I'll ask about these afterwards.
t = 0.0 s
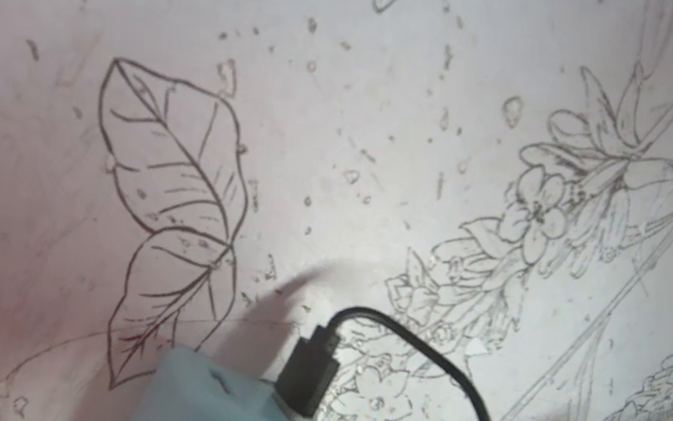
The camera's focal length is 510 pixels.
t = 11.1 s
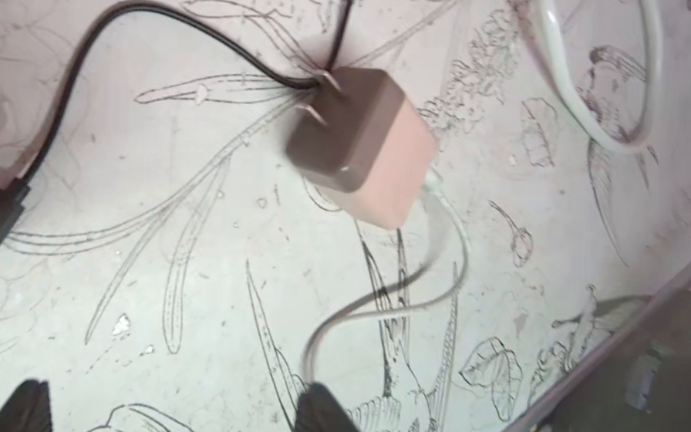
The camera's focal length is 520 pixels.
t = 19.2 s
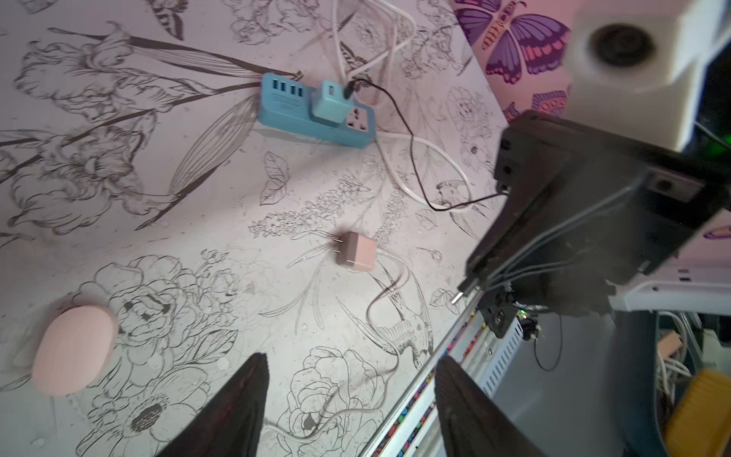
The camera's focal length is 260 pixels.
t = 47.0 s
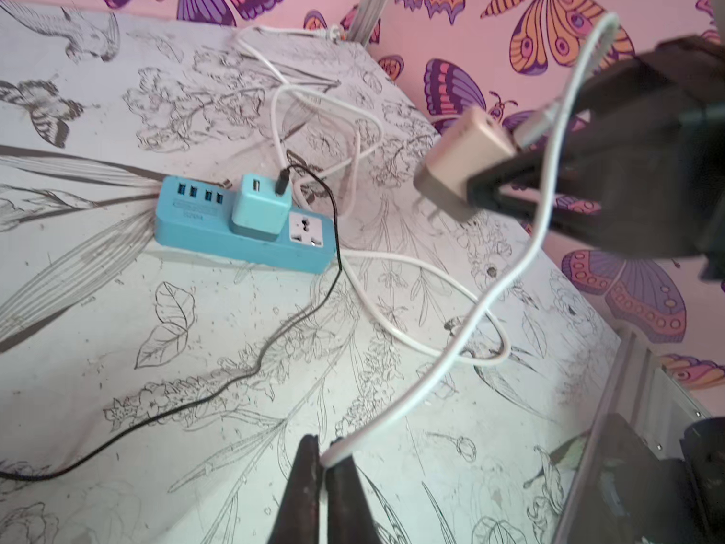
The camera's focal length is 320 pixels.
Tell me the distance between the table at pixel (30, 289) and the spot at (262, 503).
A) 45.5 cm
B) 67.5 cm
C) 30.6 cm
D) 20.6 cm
D)
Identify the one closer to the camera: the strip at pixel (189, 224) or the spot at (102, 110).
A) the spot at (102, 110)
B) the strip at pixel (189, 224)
B)
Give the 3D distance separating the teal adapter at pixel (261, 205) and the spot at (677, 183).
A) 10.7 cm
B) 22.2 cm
B)
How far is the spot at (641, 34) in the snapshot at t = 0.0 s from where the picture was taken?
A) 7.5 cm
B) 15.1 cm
B)
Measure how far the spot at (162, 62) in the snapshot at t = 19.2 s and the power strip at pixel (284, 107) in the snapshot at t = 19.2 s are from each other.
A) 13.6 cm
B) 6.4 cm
A)
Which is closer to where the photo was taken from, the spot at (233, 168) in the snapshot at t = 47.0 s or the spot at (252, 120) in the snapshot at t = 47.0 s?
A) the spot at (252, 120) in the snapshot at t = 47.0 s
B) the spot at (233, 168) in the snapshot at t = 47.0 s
B)
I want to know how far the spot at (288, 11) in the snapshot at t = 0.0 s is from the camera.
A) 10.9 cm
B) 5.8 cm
A)
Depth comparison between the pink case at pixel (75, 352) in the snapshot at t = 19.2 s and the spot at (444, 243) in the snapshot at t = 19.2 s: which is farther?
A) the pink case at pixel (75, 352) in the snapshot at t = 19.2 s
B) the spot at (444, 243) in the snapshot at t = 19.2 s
B)
